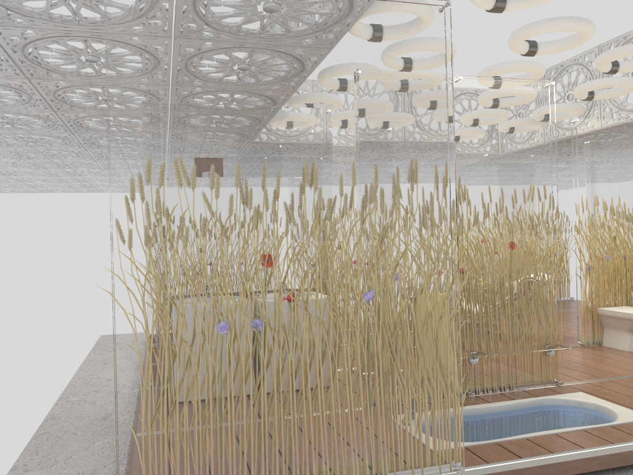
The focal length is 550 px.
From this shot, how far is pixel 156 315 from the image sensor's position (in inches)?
102

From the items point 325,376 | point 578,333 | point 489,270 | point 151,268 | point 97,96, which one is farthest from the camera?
point 578,333

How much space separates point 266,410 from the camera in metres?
2.72

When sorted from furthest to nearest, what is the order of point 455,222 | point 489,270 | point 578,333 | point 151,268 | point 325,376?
point 578,333
point 489,270
point 455,222
point 325,376
point 151,268

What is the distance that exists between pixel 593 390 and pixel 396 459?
2.46 metres

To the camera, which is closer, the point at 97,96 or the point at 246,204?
the point at 246,204

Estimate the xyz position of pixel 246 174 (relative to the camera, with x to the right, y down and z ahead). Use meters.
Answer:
(-0.34, -0.31, 2.71)

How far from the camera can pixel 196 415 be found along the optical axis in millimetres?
2632

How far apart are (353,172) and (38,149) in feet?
23.1

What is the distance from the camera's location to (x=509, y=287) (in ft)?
14.9

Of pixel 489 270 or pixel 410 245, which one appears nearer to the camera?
pixel 410 245

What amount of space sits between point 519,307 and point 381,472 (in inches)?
88.8

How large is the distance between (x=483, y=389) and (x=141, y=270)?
309 centimetres

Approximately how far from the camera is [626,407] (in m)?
4.06

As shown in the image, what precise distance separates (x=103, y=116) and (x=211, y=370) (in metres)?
4.62

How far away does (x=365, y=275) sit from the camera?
9.43 feet

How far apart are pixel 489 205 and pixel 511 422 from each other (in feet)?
5.54

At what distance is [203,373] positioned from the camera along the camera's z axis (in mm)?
2642

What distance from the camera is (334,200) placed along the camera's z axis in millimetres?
2832

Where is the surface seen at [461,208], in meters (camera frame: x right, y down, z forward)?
(1.17, -0.24, 4.44)

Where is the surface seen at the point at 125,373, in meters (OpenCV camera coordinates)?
(-0.89, 0.63, 2.55)

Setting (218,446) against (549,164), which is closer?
(218,446)

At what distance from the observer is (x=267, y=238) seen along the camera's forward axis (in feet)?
8.97
